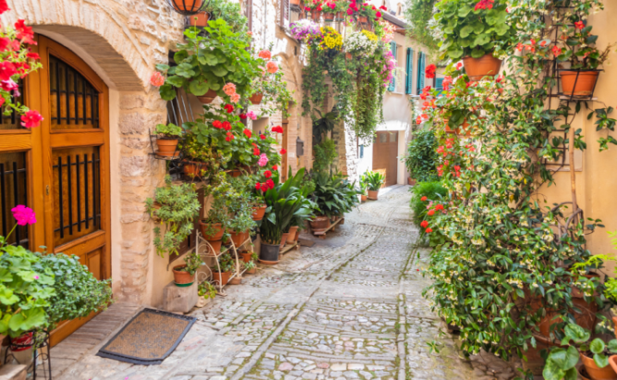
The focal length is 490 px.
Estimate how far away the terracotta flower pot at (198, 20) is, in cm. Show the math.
Edges: (187, 18), (209, 18)
Physical size ≈ 23.3 cm
Size in the image = 209 − 187 = 22 px
Distance = focal length × physical size / size in the image = 490 × 23.3 / 22 = 519.0 cm
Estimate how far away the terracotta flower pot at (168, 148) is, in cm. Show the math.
Edges: (156, 140), (178, 140)
Physical size ≈ 21.6 cm
Size in the image = 178 − 156 = 22 px
Distance = focal length × physical size / size in the image = 490 × 21.6 / 22 = 481.1 cm
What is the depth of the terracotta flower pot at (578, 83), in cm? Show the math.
Edges: (558, 73), (598, 73)
Physical size ≈ 27.8 cm
Size in the image = 598 − 558 = 40 px
Distance = focal length × physical size / size in the image = 490 × 27.8 / 40 = 340.6 cm
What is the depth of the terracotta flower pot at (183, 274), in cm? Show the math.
Edges: (173, 274), (194, 274)
Physical size ≈ 21.5 cm
Size in the image = 194 − 173 = 21 px
Distance = focal length × physical size / size in the image = 490 × 21.5 / 21 = 501.7 cm
